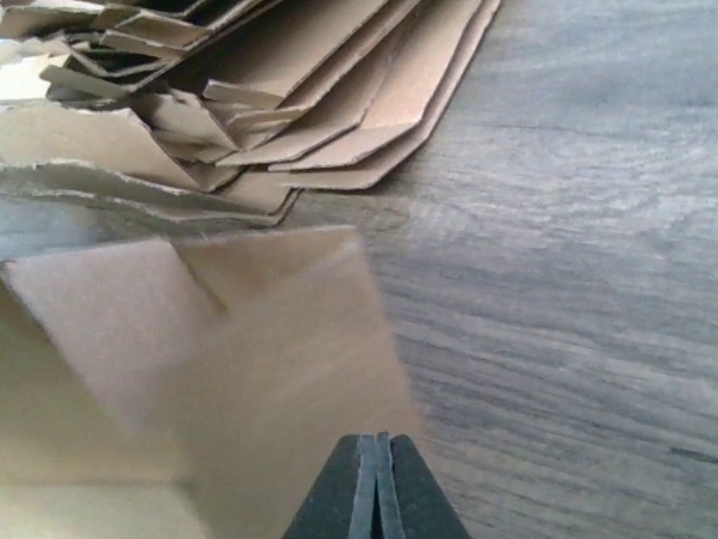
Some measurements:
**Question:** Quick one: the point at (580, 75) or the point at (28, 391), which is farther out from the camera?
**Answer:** point at (580, 75)

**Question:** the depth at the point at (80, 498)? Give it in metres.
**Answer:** 0.205

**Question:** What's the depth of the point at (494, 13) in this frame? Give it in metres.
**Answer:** 0.344

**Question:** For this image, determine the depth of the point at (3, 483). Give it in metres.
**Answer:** 0.220

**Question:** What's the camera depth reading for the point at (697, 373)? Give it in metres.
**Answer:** 0.165

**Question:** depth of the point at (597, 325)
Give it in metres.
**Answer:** 0.186

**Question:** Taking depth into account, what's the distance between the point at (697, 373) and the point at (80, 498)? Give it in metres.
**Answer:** 0.218

